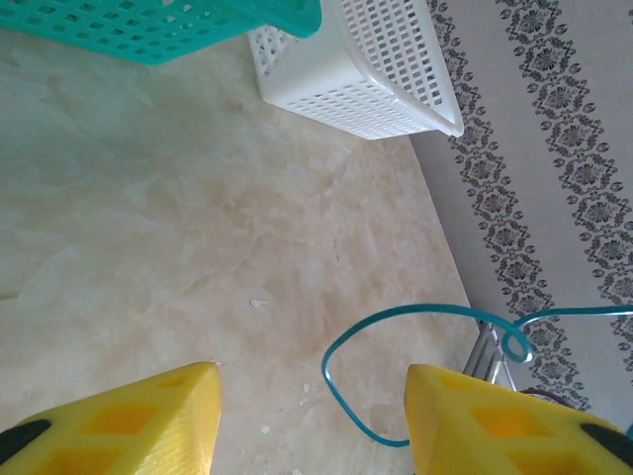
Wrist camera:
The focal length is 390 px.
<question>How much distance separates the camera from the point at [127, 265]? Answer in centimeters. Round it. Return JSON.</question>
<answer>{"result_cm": 20}</answer>
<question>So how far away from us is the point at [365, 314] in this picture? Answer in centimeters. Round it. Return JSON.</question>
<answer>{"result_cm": 37}</answer>
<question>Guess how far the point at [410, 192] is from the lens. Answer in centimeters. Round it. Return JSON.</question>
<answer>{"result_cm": 55}</answer>
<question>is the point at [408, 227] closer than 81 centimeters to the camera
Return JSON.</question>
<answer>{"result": true}</answer>
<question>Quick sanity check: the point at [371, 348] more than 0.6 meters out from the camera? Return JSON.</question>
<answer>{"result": false}</answer>
